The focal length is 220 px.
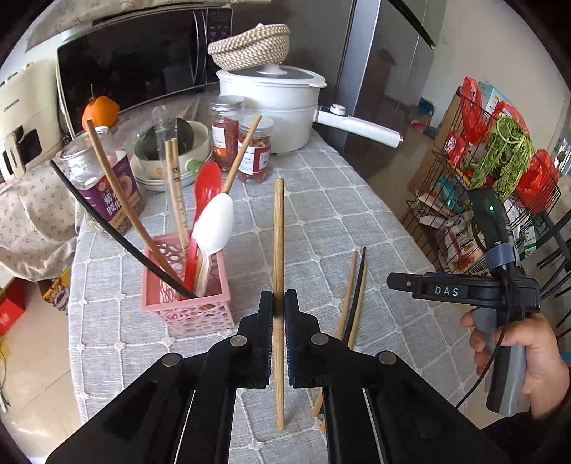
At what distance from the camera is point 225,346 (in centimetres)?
7.5

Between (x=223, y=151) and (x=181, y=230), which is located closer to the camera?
(x=181, y=230)

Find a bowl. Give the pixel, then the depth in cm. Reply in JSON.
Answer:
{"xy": [200, 146], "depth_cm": 34.4}

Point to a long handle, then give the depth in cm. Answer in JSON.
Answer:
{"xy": [360, 126], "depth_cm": 42.2}

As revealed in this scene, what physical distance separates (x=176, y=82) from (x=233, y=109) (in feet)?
0.95

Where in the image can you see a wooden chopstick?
(278, 235)

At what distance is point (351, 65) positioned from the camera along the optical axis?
41.3 cm

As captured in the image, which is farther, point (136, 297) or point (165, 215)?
point (165, 215)

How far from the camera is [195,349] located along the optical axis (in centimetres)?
22.0

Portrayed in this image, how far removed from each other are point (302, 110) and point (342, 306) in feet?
1.23

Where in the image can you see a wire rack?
(441, 222)

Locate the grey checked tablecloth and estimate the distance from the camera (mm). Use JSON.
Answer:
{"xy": [321, 214], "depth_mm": 376}

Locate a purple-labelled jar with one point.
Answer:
(110, 193)

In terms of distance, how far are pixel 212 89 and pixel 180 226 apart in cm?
58.6

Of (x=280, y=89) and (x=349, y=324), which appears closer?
(x=349, y=324)

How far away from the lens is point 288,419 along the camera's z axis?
179 millimetres

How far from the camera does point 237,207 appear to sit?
36.5 cm

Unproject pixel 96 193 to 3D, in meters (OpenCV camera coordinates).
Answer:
(-0.251, -0.065, 0.218)

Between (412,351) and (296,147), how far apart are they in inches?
18.08

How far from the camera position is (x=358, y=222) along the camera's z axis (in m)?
0.37

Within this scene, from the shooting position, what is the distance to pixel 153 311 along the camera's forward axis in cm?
14.9

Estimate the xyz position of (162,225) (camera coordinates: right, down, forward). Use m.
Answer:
(-0.191, -0.026, 0.322)

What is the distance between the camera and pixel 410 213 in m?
0.60
